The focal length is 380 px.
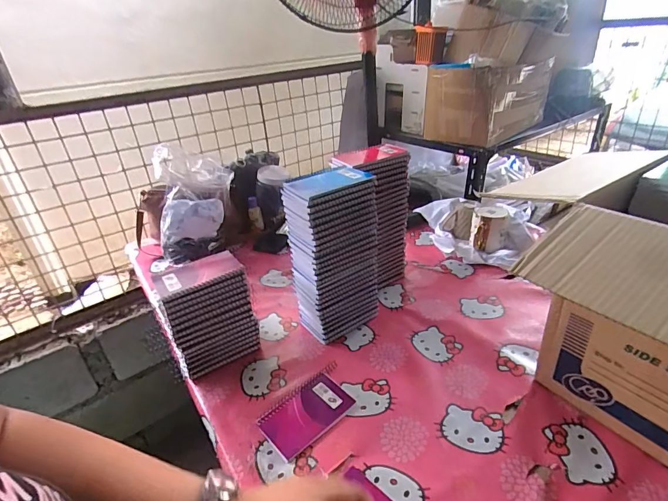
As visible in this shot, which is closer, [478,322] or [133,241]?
[478,322]

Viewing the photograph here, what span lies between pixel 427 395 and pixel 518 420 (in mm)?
126

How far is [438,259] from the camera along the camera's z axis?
92.4 centimetres

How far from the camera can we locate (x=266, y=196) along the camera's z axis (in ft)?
3.471

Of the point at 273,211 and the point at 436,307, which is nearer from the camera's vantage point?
the point at 436,307

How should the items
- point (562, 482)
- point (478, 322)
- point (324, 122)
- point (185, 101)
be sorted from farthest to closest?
point (324, 122) > point (185, 101) > point (478, 322) > point (562, 482)

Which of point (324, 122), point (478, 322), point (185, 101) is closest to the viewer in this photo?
point (478, 322)

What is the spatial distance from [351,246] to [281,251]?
387mm

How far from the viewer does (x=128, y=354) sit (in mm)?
1155

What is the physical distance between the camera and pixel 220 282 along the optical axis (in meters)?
0.598

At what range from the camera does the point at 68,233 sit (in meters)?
0.998

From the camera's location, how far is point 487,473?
478mm

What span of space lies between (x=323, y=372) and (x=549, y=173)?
1.697 feet

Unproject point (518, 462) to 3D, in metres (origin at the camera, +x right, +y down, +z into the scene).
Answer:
(0.233, 0.268, 0.483)

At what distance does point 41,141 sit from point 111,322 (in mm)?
522

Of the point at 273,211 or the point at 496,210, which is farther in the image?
the point at 273,211

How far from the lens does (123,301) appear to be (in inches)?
44.70

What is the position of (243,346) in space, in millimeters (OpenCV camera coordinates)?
(-160, 169, 673)

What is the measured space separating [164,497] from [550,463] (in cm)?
44.8

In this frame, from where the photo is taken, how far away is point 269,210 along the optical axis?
3.543 feet

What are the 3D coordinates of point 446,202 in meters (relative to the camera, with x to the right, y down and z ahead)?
(0.318, -0.137, 1.081)

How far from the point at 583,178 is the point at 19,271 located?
1285mm

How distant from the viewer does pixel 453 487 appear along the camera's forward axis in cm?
46.9
